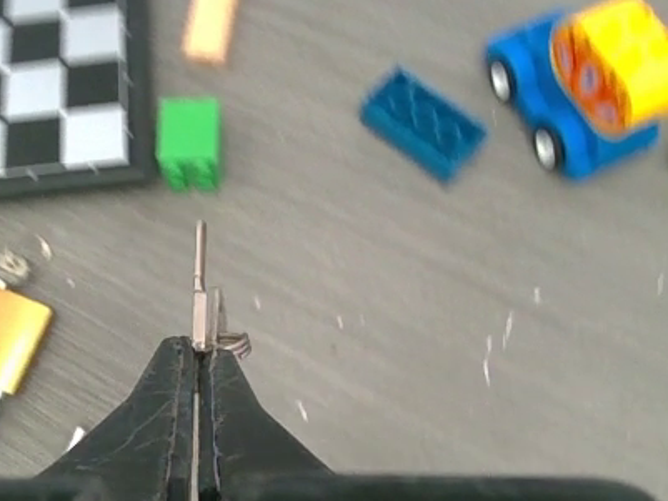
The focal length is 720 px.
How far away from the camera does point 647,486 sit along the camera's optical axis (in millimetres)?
365

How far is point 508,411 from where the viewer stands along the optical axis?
1.224 feet

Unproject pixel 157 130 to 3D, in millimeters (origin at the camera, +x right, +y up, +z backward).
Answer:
(-103, 69, -409)

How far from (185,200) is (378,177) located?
11.0 centimetres

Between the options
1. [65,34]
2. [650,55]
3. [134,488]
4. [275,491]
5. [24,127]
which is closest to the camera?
[275,491]

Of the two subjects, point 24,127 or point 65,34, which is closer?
point 24,127

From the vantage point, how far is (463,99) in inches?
17.33

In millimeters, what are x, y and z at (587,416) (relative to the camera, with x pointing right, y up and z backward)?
(122, -82, -375)

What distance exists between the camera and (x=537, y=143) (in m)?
0.424

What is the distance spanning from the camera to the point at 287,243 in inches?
15.69

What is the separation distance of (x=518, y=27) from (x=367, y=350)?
22.3cm

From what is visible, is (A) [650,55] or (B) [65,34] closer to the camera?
(A) [650,55]

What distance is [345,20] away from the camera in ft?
1.501

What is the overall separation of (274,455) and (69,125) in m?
0.353

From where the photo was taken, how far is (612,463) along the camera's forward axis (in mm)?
368

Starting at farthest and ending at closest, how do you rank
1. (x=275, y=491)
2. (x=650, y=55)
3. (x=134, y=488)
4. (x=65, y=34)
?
(x=65, y=34)
(x=650, y=55)
(x=134, y=488)
(x=275, y=491)

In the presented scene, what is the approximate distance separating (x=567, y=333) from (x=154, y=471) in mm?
341

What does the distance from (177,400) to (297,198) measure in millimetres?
308

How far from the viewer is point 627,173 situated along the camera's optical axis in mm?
428

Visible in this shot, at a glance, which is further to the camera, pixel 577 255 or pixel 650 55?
pixel 577 255

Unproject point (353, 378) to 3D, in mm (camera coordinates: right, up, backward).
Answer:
(9, -66, -373)

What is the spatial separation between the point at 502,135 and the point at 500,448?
0.576ft

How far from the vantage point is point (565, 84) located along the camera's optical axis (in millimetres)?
398
